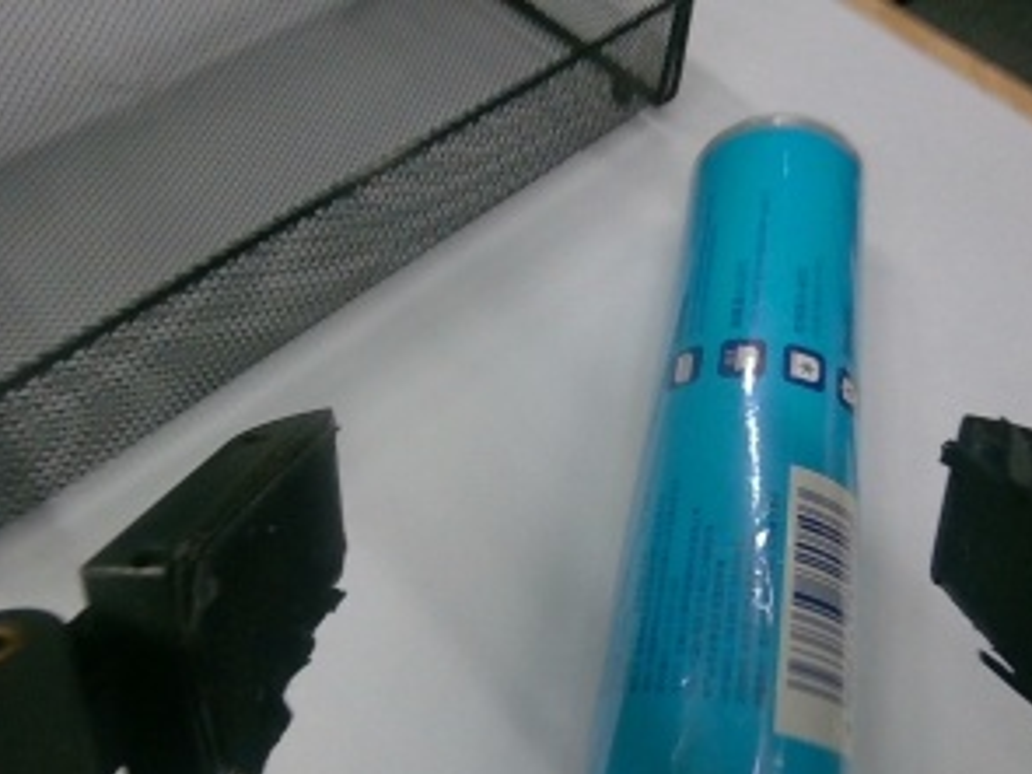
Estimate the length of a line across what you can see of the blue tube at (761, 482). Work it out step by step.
Physical size ~ 5.1 cm
Opposite edges: (644, 478), (853, 486)
Size in the image = sqrt((853 - 644)**2 + (486 - 478)**2) = 209 px
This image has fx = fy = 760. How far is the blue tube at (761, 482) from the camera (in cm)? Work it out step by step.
Depth = focal length * physical size / size in the image = 760 * 5.1 / 209 = 18.5 cm
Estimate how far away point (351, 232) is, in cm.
23.2
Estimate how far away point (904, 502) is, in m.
0.236
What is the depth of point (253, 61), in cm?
32.1
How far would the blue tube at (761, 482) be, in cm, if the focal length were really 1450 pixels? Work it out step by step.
Depth = focal length * physical size / size in the image = 1450 * 5.1 / 209 = 35.4 cm
